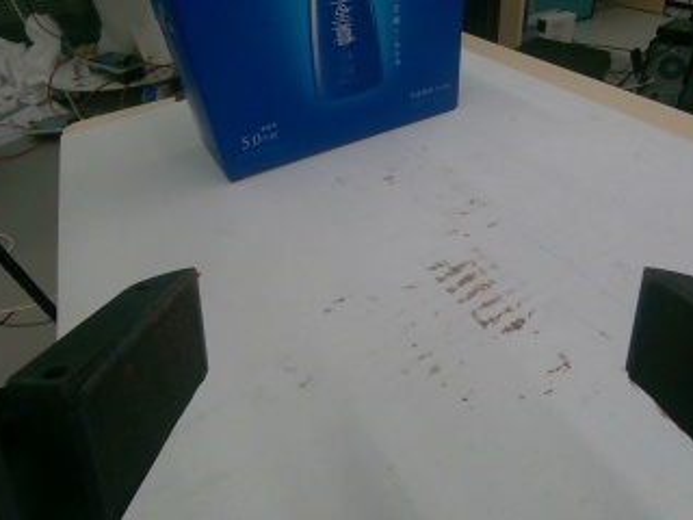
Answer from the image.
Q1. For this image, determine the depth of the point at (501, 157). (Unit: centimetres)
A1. about 30.4 centimetres

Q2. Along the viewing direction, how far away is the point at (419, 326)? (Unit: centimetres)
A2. about 21.1 centimetres

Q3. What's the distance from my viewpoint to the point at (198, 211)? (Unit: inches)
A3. about 12.5 inches

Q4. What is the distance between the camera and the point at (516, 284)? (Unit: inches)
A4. about 8.6 inches

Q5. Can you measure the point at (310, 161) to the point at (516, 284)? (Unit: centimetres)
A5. about 18.1 centimetres

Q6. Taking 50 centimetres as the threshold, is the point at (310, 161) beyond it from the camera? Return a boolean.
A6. false

